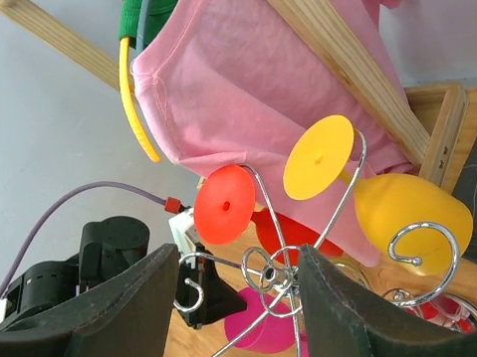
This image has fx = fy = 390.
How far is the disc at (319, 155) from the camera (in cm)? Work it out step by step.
Physical size: about 7.5 cm
Edges: (289, 196), (347, 119)
Apparent size = sqrt((347 - 289)^2 + (196 - 119)^2) = 96 px
Depth = focal length * physical size / apparent size = 390 * 7.5 / 96 = 30.5 cm
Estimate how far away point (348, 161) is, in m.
0.294
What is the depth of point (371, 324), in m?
0.075
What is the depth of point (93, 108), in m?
0.839
